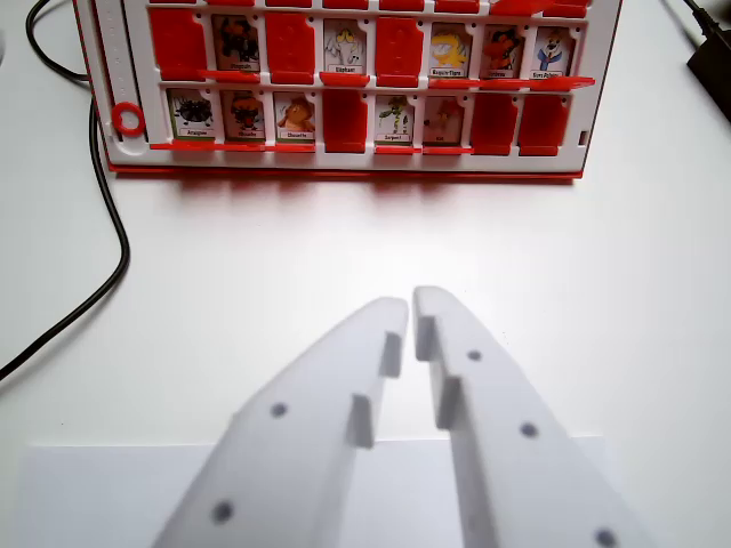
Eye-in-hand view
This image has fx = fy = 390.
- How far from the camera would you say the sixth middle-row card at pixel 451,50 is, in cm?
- Looks like 24 cm.
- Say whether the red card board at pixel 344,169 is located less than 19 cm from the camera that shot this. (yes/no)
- no
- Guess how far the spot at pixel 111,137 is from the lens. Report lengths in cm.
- I'd say 25 cm.
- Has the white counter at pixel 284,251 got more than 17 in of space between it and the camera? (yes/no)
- no
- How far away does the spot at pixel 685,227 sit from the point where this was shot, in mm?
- Its depth is about 266 mm.
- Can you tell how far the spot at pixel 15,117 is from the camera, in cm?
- Maybe 27 cm.
